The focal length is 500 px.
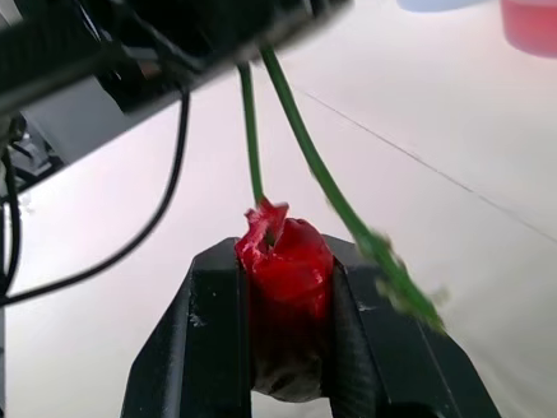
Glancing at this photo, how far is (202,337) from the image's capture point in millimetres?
63

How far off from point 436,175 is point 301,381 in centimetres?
37.6

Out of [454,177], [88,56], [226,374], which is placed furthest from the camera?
[454,177]

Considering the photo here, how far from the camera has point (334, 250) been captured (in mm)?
81

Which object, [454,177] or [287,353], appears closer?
[287,353]

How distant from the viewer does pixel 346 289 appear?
7.2 centimetres

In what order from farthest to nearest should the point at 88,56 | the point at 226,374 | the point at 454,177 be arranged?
the point at 454,177, the point at 88,56, the point at 226,374

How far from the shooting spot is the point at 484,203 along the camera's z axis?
38.9cm

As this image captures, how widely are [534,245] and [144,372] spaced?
1.114 feet

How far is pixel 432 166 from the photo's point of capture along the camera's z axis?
44.0cm

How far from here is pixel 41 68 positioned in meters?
0.104

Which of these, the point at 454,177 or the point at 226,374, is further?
the point at 454,177

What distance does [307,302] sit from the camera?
7.6 centimetres

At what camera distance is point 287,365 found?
0.255ft

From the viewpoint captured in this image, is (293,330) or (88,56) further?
(88,56)

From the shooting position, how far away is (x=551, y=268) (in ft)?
1.081

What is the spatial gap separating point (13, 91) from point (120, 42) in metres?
0.029

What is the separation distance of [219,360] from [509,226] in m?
0.349

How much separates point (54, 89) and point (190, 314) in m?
0.069

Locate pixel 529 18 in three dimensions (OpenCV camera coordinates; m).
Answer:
(0.244, -0.186, 0.507)

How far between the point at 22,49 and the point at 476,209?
0.351m

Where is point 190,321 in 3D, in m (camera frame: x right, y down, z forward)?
(-0.012, 0.015, 0.065)

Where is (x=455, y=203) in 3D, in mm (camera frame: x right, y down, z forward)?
(136, -4, 399)
